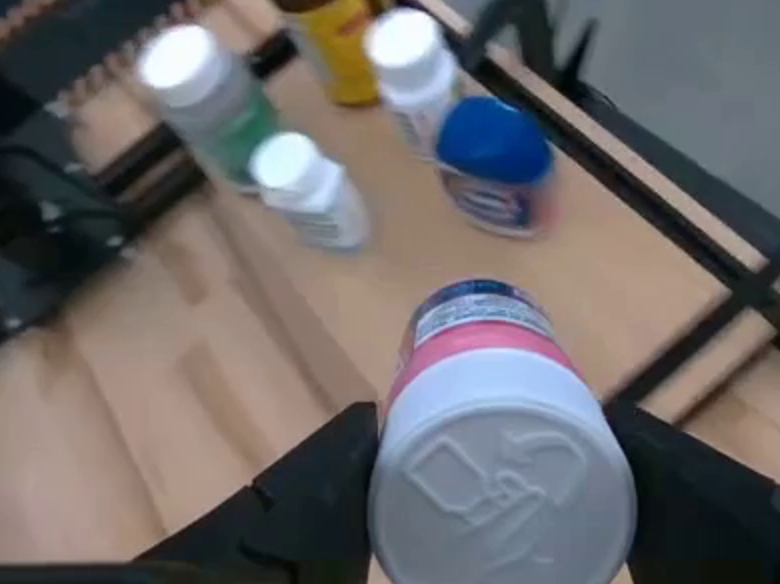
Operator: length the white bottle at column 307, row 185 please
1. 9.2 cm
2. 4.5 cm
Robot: 1.
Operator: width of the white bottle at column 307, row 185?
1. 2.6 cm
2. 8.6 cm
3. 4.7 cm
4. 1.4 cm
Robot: 3.
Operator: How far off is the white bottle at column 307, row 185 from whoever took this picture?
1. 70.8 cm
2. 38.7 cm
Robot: 2.
